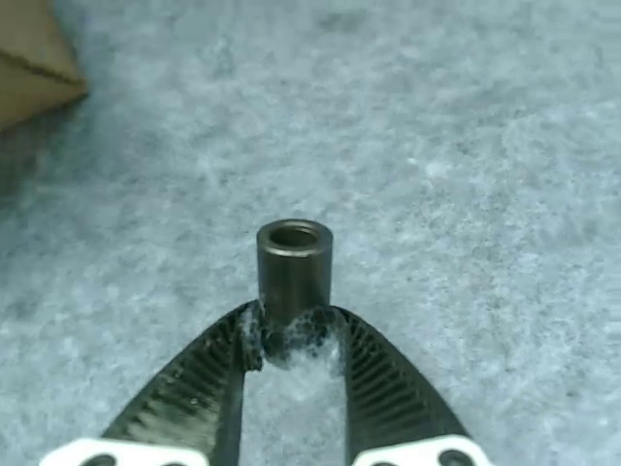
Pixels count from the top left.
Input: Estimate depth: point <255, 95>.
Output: around 5.6 in
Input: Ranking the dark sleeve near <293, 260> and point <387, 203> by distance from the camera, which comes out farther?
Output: point <387, 203>
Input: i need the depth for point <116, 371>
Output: around 6.1 in
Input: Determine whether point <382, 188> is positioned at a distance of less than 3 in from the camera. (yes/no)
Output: no
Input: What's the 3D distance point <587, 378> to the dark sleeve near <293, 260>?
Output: around 4.5 in
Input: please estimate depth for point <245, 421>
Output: around 6.1 in
